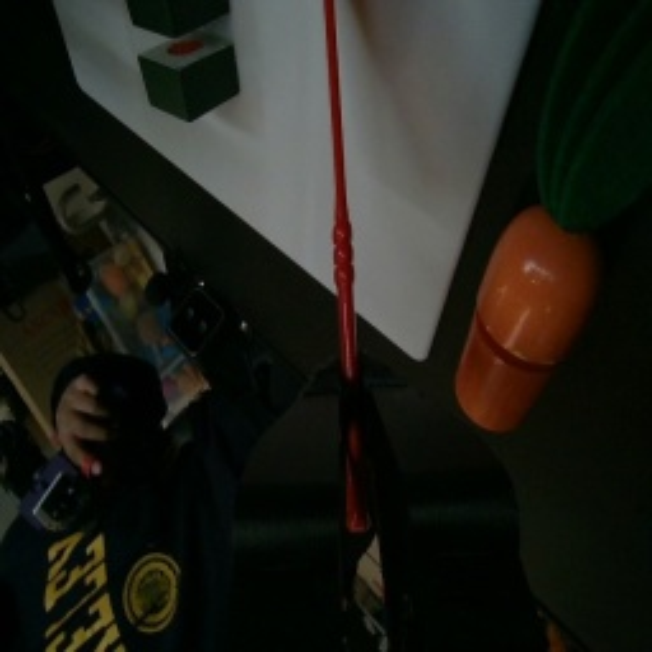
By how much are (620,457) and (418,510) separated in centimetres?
15.2

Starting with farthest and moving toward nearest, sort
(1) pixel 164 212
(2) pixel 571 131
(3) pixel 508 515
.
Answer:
(1) pixel 164 212, (2) pixel 571 131, (3) pixel 508 515

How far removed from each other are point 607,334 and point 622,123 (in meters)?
0.07

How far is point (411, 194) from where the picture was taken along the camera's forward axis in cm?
18.0

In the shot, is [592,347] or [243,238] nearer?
[592,347]

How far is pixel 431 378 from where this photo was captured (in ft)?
0.75

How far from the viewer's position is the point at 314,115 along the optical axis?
19.6 cm

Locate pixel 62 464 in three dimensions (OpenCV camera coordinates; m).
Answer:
(-0.269, 0.104, 0.398)

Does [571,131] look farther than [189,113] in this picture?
No

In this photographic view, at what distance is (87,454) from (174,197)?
239mm

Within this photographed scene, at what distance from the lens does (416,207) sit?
18.2cm

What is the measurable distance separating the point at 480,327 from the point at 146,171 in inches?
12.14

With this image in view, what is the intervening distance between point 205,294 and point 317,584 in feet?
1.04

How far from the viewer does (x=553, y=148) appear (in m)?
0.13

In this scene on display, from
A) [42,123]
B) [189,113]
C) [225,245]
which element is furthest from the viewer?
[42,123]

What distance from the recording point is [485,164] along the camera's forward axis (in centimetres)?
15.3

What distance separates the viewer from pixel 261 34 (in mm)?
195

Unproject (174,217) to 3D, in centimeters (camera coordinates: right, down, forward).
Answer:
(-13.6, -7.2, 35.1)

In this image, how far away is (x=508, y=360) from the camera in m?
0.15

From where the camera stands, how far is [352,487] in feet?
0.39

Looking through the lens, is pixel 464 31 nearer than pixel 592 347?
Yes

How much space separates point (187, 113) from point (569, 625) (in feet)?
1.04

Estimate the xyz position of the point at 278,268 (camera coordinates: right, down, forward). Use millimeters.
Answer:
(-35, -30, 279)
